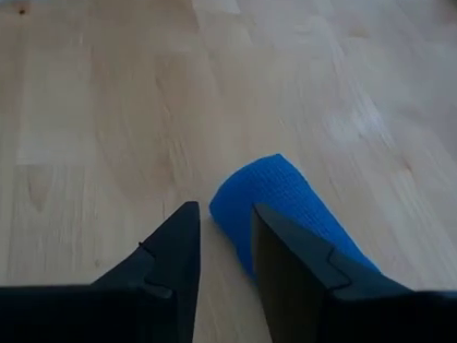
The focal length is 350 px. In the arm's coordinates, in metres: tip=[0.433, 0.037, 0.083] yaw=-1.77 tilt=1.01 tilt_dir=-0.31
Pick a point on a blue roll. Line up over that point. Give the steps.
Blue roll: at (269, 182)
Going straight down, the gripper lands at: (182, 290)
Gap right in the image: about 0.035 m
Gap up in the image: about 0.041 m
Image right, in the arm's axes = (cos(yaw), sin(yaw)) = (cos(-1.77), sin(-1.77)) = (-0.198, -0.980)
Image up, in the arm's axes = (-sin(yaw), cos(yaw)) = (0.980, -0.198)
Move = gap right * image right + gap up * image up = 0.035 * (-0.198, -0.980) + 0.041 * (0.980, -0.198) = (0.033, -0.042) m
Goal = tip + move = (0.433, 0.037) + (0.033, -0.042) = (0.466, -0.005) m
Distance to move = sqrt(0.033^2 + (-0.042)^2) = 0.053 m
Lined up to begin with (within 0.02 m)? 0.053 >= 0.02, so no
